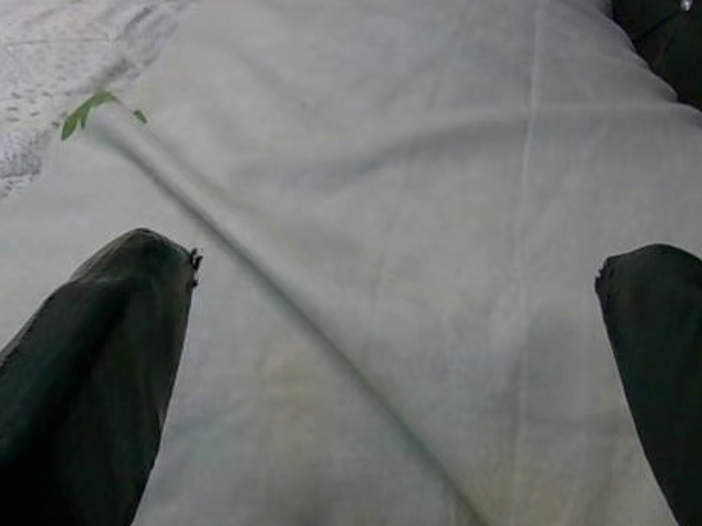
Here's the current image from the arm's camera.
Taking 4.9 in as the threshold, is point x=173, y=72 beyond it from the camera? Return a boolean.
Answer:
true
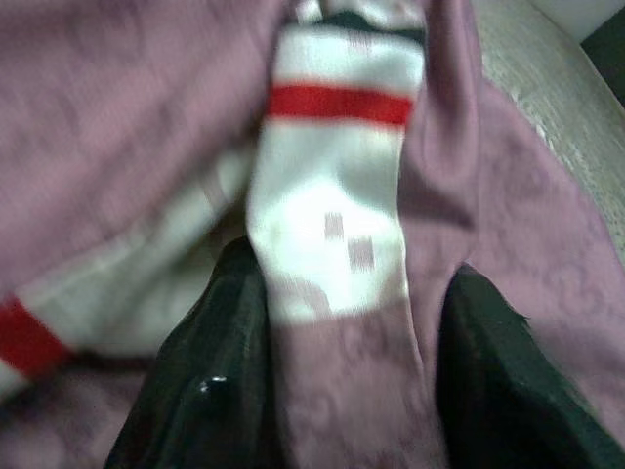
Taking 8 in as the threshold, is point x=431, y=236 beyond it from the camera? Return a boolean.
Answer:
false
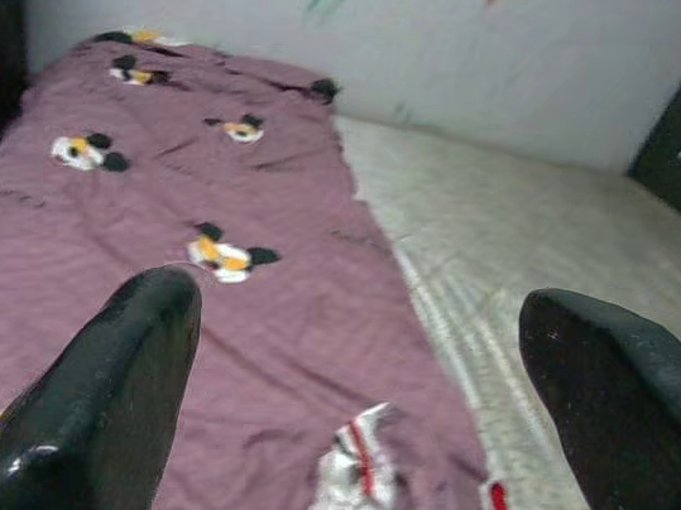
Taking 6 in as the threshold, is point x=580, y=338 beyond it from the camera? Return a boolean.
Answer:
false
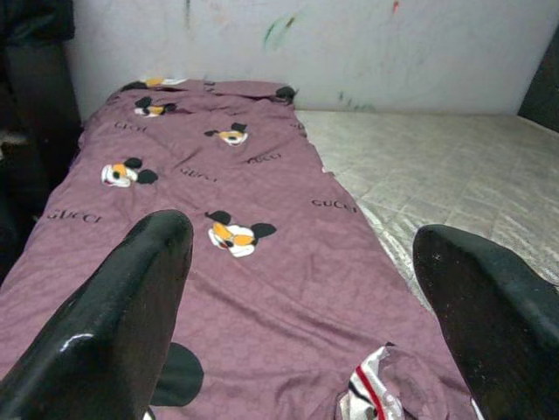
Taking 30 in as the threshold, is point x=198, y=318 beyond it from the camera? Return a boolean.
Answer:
false
